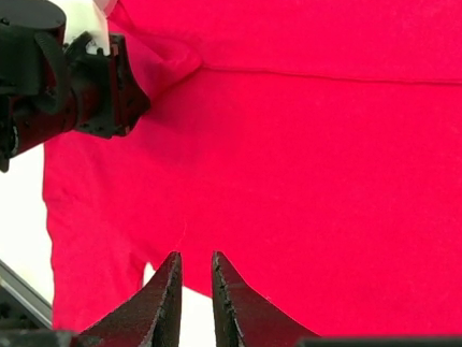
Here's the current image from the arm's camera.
1. Check whether the shirt seen at [334, 128] sits less than 0.46m away from the jaw tips. Yes or no?
yes
